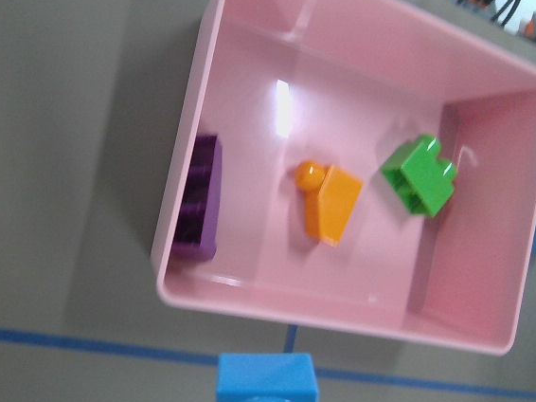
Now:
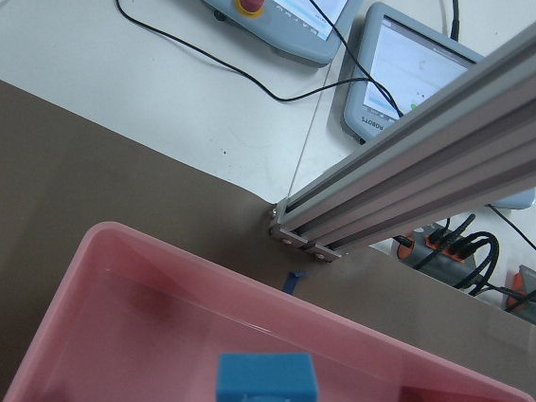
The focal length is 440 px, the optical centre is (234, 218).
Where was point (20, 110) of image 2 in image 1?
out of view
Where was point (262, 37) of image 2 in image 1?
out of view
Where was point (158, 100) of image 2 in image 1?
out of view
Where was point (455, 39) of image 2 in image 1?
out of view
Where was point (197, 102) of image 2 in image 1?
out of view
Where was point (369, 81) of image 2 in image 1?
out of view
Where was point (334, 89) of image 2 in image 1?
out of view
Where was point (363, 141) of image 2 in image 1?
out of view
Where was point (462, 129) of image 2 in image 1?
out of view
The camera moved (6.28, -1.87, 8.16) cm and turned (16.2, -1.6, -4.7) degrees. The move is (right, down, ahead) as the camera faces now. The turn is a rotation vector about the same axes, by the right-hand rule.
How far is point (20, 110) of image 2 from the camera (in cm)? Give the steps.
Same point in image 1: out of view, so can't triangulate
Depth ≈ 35.1 cm
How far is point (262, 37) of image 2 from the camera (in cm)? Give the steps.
Same point in image 1: out of view, so can't triangulate
Depth ≈ 54.7 cm
